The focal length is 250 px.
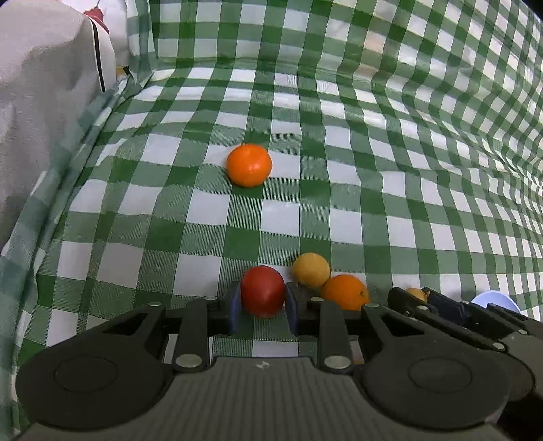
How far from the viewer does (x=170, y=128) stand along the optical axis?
238mm

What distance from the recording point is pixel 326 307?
0.308 ft

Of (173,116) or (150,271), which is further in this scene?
(173,116)

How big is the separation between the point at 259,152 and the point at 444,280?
224mm

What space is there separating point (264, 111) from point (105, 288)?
250 mm

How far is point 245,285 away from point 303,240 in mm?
82

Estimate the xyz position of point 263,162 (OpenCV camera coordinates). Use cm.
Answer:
(-0.2, -5.4, 21.2)

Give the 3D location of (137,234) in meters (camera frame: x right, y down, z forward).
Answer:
(-0.101, 0.007, 0.181)

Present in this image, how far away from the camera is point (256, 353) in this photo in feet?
0.526

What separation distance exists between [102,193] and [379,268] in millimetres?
259

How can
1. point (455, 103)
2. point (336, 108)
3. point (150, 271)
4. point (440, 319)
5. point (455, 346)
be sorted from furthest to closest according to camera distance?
point (455, 103), point (336, 108), point (150, 271), point (440, 319), point (455, 346)

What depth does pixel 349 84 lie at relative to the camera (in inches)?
13.41

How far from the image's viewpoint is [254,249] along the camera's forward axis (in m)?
0.198

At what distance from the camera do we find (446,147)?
0.311m

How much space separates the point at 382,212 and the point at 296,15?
295mm

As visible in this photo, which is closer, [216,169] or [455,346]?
[455,346]

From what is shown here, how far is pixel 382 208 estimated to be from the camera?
23.7 cm

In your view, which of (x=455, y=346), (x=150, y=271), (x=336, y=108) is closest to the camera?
(x=455, y=346)

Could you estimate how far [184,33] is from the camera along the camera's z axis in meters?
0.275

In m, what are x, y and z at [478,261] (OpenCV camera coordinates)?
(0.258, 0.043, 0.222)

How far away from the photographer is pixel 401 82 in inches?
12.96

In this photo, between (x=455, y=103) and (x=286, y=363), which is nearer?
(x=286, y=363)

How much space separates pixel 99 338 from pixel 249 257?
0.139m
